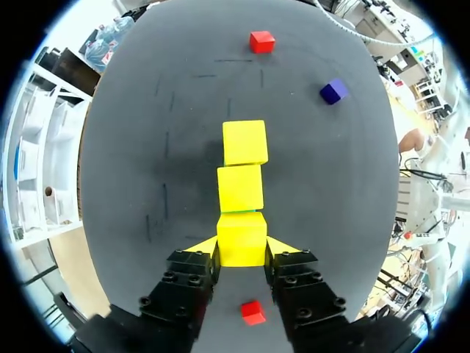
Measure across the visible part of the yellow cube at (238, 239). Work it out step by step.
True size ~ 3.2 cm
Edge pixels: (217, 241), (267, 238)
Size in pixels = sqrt((267 - 217)**2 + (241 - 238)**2) = 50 px
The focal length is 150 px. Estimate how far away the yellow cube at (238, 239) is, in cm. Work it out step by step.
Distance from the camera = focal length * true size / size in pixels = 150 * 3.2 / 50 = 9.6 cm
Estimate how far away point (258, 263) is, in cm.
9.3
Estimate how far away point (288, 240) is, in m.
0.199
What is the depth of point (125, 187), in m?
0.185
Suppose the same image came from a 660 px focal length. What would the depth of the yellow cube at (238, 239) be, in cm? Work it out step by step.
Distance from the camera = focal length * true size / size in pixels = 660 * 3.2 / 50 = 42.2 cm
